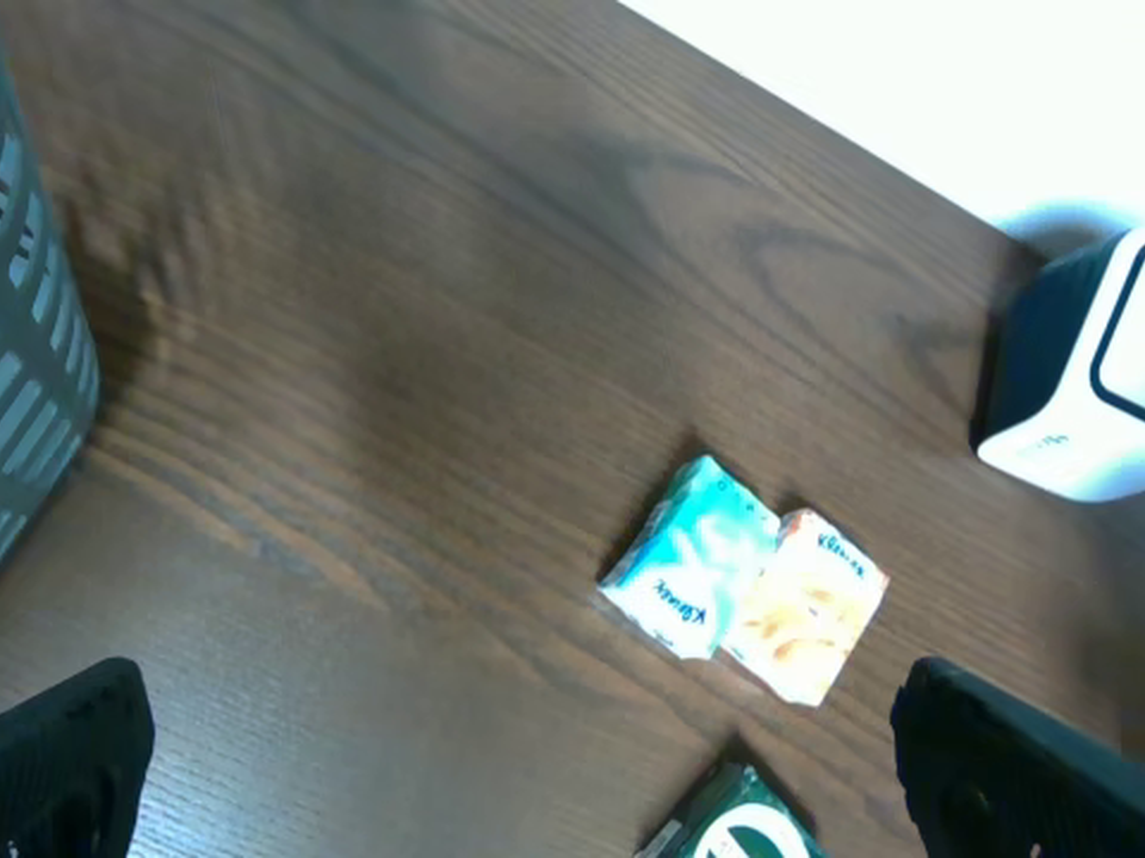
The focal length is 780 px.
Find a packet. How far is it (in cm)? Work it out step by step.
Location: (704, 546)
Endpoints: (646, 633), (747, 488)
Span in pixels = sqrt((747 - 646)^2 + (633 - 488)^2) = 177 px
True span: about 7.8 cm
Distance from the camera = focal length * true span / span in pixels = 780 * 7.8 / 177 = 34.4 cm
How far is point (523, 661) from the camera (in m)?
0.335
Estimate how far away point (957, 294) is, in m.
0.448
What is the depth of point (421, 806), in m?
0.311
